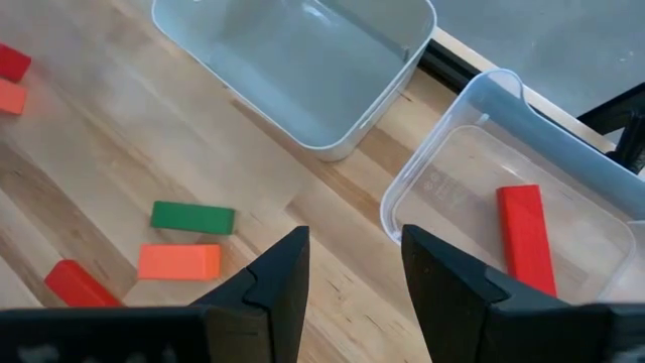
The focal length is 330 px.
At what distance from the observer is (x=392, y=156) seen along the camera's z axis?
0.302m

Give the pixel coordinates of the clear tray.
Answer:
(442, 171)

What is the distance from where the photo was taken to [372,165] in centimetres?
30.3

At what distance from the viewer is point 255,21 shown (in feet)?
1.109

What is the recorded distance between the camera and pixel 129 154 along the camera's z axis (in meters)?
0.332

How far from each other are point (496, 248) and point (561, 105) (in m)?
1.088

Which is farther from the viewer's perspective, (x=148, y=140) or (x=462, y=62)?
(x=148, y=140)

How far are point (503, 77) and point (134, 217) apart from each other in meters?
0.344

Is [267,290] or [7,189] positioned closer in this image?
[267,290]

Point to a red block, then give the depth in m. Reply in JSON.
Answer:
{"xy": [526, 242], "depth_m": 0.257}

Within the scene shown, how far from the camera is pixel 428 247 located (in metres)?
0.086

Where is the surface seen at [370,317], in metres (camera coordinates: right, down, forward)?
(0.037, 0.116, 0.282)

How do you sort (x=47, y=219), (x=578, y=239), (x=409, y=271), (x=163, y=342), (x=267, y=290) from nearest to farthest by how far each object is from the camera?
1. (x=163, y=342)
2. (x=267, y=290)
3. (x=409, y=271)
4. (x=578, y=239)
5. (x=47, y=219)

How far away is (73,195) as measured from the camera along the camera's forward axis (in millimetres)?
332

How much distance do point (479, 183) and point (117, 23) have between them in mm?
417

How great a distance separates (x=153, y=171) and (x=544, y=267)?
360 mm

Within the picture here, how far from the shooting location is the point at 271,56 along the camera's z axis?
330mm

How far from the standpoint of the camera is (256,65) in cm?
33.0

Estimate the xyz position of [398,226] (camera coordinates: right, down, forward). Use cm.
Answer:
(6.4, 3.9, 29.2)
